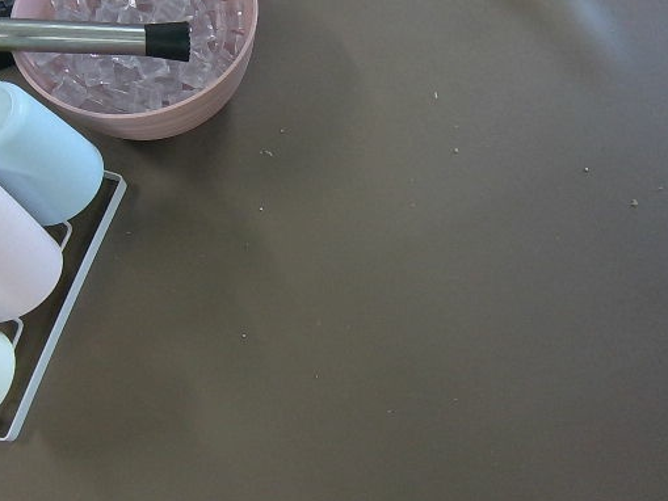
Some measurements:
[INFO] the spot at pixel (109, 398) depth estimate: 46.2 cm
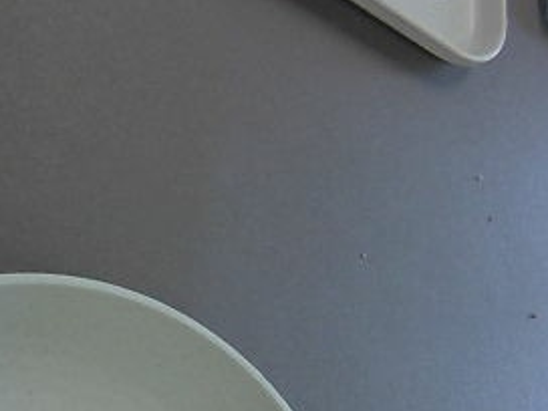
[INFO] the spot at pixel (395, 373) depth estimate: 34.9 cm
